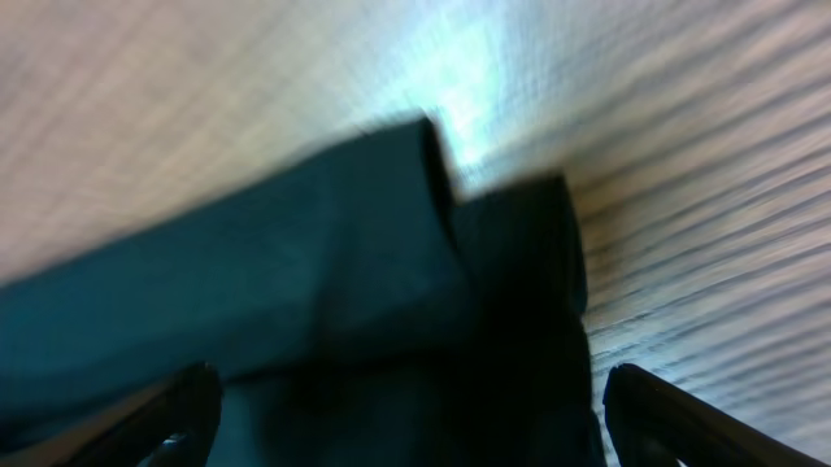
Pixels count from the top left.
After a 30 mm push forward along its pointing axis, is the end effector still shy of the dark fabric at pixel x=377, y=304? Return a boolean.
true
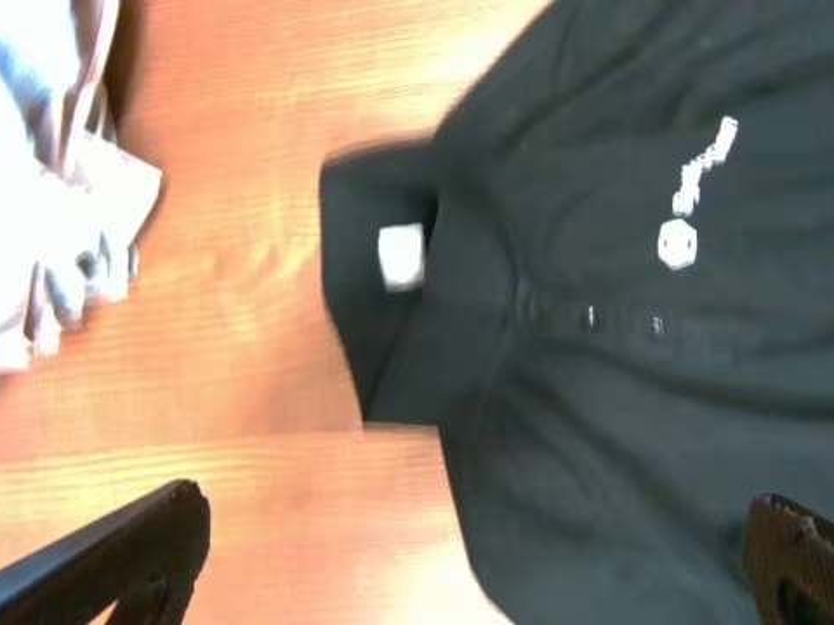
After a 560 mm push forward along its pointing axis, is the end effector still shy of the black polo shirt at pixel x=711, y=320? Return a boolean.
false
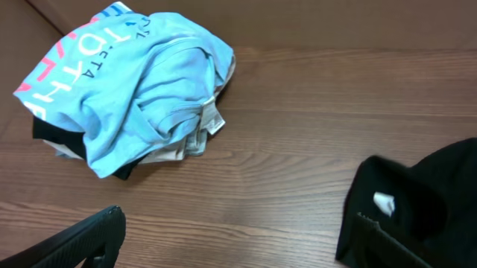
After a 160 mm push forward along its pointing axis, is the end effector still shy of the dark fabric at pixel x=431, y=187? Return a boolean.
true
